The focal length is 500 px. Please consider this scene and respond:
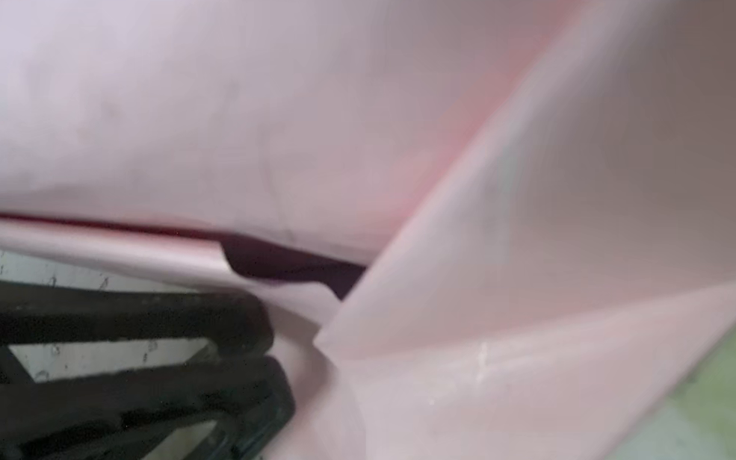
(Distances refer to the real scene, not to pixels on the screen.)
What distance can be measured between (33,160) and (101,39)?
0.078ft

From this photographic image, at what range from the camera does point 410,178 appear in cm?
6.4

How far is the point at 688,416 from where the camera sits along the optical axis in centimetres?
7.0

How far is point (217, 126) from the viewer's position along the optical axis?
6.4cm

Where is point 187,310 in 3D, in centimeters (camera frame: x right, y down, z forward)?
(-4.3, 1.9, 11.7)

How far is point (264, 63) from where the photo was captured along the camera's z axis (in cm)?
5.9

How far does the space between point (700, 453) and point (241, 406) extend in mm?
79

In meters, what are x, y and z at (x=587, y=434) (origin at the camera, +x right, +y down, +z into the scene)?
(0.034, 0.030, 0.075)

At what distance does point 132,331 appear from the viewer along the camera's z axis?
0.377 ft

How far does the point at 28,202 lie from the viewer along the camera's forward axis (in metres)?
0.082

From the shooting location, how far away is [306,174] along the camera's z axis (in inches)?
2.60

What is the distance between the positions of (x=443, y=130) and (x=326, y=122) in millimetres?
13

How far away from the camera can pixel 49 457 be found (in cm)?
7.8

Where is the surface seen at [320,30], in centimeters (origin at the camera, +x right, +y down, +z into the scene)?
(-0.5, -1.8, 5.6)

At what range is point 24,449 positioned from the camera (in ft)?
0.251

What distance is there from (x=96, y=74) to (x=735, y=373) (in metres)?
0.092
